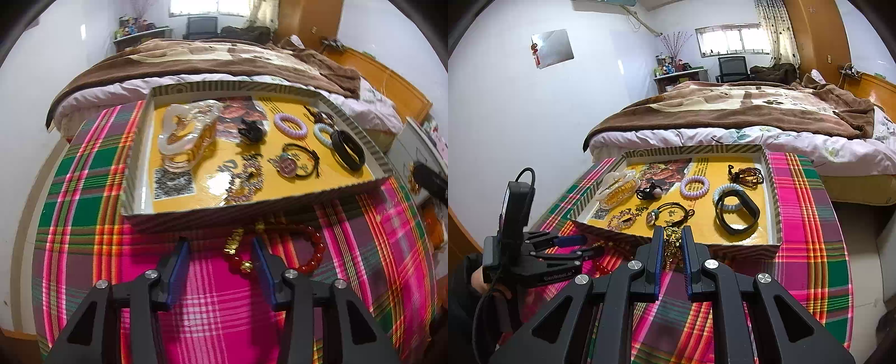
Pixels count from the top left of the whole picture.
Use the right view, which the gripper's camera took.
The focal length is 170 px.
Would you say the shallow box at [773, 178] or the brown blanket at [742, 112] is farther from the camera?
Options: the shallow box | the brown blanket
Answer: the brown blanket
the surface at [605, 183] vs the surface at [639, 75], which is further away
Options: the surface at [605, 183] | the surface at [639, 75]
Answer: the surface at [639, 75]
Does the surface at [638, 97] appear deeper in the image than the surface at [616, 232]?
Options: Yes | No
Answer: Yes
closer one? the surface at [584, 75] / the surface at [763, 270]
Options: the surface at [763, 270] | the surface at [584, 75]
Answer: the surface at [763, 270]
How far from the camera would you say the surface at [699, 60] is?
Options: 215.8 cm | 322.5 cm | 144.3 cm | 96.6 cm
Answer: 215.8 cm
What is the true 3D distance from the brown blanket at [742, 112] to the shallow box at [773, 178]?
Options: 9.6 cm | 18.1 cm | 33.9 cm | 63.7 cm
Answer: 63.7 cm
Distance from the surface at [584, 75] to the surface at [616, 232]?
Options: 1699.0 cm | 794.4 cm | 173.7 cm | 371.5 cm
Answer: 173.7 cm
